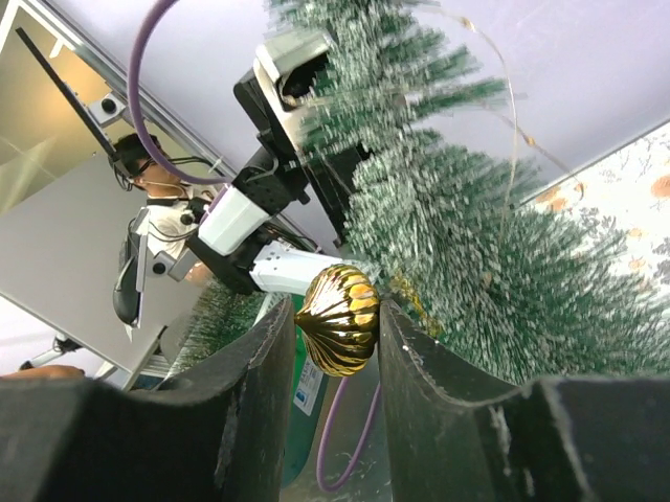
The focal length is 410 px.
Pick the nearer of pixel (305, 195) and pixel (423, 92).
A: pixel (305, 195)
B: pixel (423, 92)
B: pixel (423, 92)
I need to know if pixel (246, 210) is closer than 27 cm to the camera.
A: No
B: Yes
A: No
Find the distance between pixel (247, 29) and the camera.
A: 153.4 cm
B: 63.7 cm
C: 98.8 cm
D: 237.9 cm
B: 63.7 cm
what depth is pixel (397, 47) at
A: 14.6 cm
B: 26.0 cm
A: 14.6 cm
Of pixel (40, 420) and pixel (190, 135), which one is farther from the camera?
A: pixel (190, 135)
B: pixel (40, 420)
A: pixel (190, 135)
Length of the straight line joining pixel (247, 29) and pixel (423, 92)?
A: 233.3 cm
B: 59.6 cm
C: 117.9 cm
B: 59.6 cm
